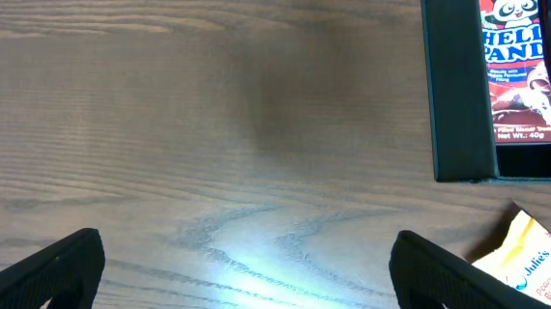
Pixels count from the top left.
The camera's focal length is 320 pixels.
* **tool tip to the yellow packet along axis:** 10.7 cm
* **EE-frame vertical error the yellow packet:** down 12.8 cm
* **the yellow packet lateral displacement:** right 21.8 cm
